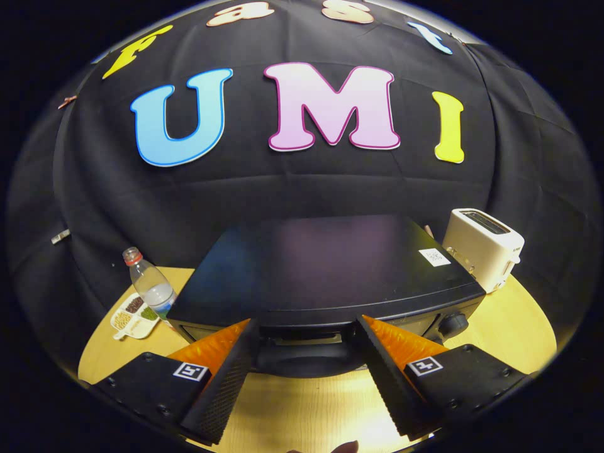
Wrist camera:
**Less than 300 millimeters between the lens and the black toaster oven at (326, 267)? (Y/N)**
Y

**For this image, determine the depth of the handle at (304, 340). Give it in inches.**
5.5 inches

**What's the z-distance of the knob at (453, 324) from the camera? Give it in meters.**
0.131 meters

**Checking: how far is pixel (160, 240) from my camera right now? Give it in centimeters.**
53.4 centimeters

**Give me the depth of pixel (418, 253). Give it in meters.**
0.211 meters

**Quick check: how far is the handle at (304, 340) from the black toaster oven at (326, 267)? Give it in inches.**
3.4 inches

